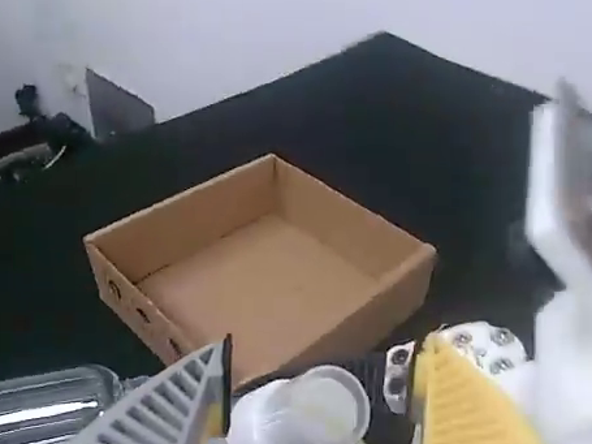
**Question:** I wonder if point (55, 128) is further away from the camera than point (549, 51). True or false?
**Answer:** true

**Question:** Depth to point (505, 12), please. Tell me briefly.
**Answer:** 64.2 centimetres from the camera.

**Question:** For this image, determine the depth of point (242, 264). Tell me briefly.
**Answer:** Estimated at 42.7 centimetres.

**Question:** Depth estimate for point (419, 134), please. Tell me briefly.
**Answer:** 56.7 centimetres.

